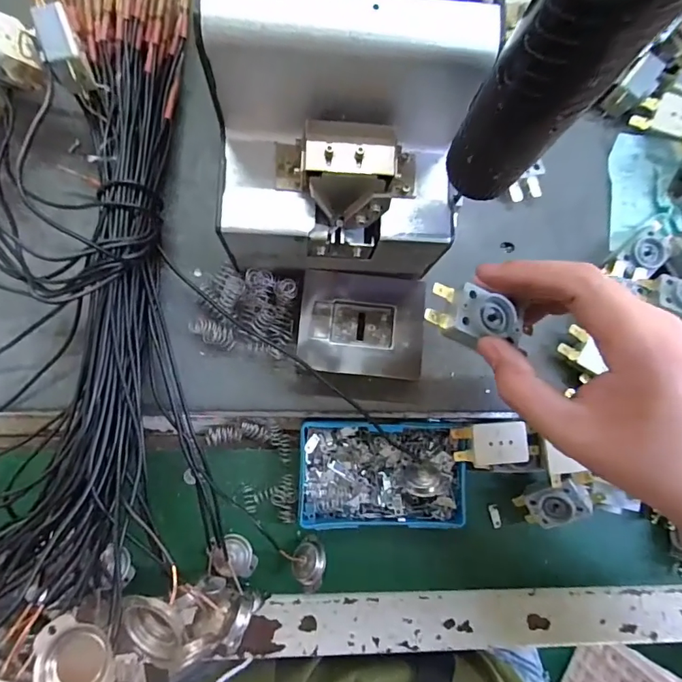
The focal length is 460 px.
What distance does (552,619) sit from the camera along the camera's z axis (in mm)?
334

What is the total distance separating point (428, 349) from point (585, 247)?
14.1 cm

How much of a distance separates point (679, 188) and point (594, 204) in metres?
0.07

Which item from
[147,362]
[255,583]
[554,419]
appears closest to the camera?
[554,419]

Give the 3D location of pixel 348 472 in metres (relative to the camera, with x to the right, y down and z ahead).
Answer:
(0.005, 0.094, 0.326)

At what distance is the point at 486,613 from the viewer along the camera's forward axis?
1.082ft

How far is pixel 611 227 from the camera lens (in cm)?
34.2

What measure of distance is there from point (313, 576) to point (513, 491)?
0.522ft

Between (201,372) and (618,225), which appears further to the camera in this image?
(618,225)

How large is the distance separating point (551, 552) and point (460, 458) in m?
0.11

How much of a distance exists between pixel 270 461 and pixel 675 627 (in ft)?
1.07

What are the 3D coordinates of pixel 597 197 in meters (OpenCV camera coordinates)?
(0.193, -0.108, 0.342)

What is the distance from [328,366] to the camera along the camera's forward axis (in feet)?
0.94

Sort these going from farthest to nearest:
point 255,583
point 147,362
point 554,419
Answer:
point 255,583, point 147,362, point 554,419

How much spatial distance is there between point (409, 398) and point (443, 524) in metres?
0.09

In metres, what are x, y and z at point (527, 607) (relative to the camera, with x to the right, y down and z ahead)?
(0.136, 0.195, 0.333)

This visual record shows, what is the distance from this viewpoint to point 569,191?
34.2cm

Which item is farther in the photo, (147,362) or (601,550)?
(601,550)

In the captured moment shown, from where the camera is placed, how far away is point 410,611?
0.33 metres

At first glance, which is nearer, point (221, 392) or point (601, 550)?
point (221, 392)

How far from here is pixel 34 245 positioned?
30.7 centimetres

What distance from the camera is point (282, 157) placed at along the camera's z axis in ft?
0.80

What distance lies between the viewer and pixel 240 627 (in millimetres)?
245
